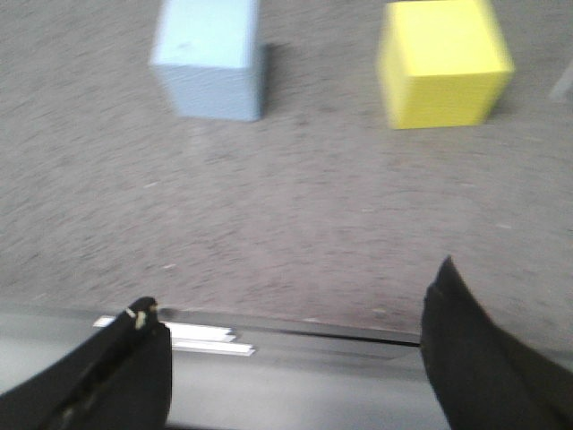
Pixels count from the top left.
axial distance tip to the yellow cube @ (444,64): 18.4 cm
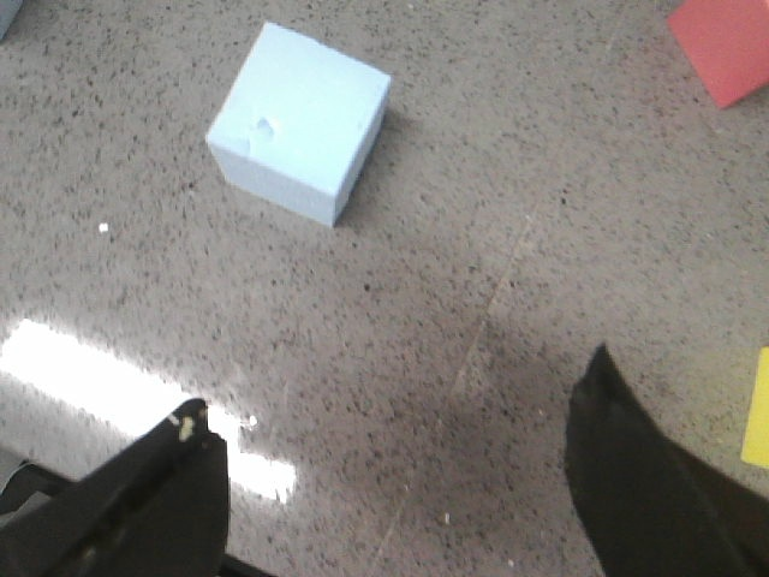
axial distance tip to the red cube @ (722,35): 24.3 cm
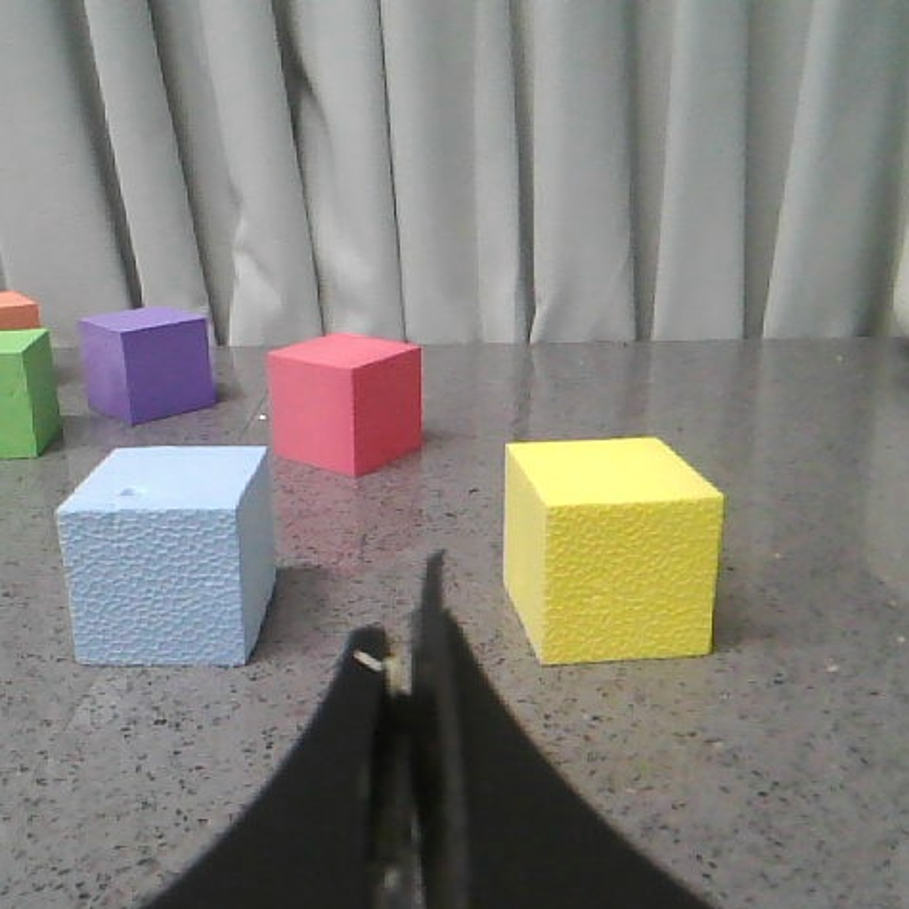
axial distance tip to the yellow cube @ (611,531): 17.9 cm
